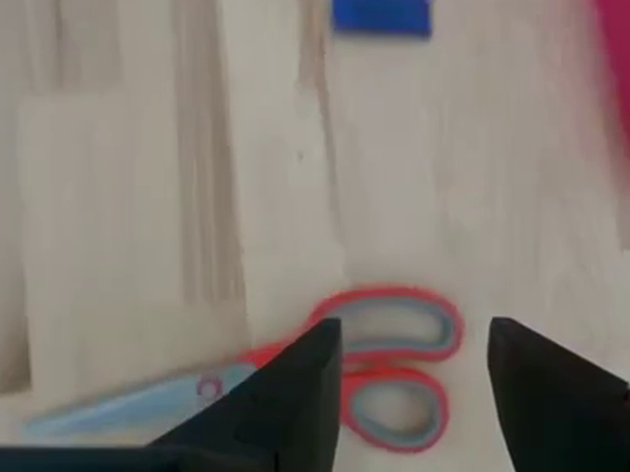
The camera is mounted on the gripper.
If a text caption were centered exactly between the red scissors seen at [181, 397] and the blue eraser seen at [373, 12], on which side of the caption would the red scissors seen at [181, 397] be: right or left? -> left
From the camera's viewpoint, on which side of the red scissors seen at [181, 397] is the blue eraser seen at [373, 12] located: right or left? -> right
